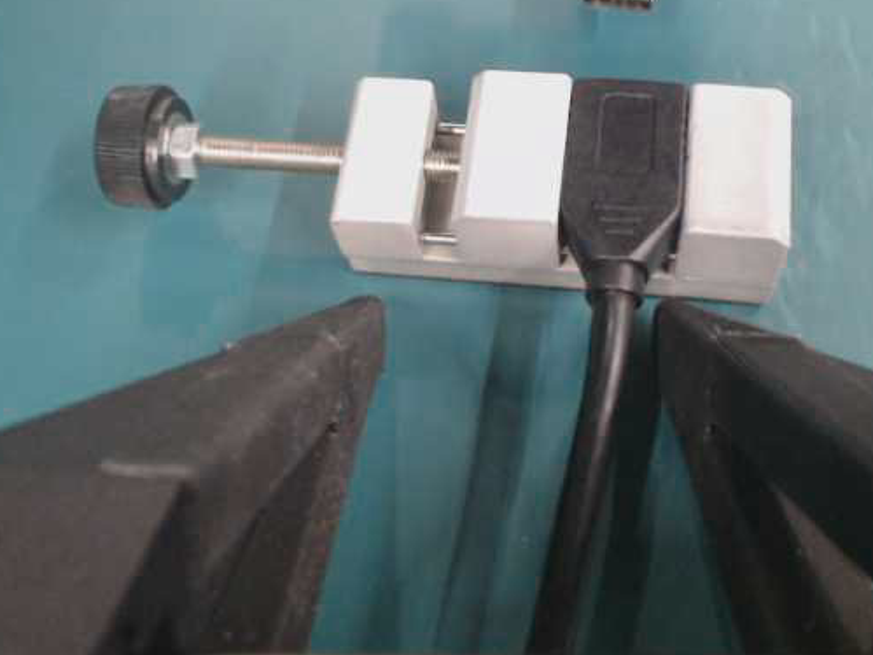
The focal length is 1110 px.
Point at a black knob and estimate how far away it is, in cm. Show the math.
Pixel: (135, 119)
Edges: (138, 205), (147, 87)
Apparent size = √((147 − 138)² + (205 − 87)²) = 118 px
Actual size ≈ 1.8 cm
Depth = focal length × actual size ÷ apparent size = 1110 × 1.8 ÷ 118 = 16.9 cm
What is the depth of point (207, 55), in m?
0.20
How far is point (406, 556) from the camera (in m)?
0.16
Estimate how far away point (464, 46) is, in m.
0.20
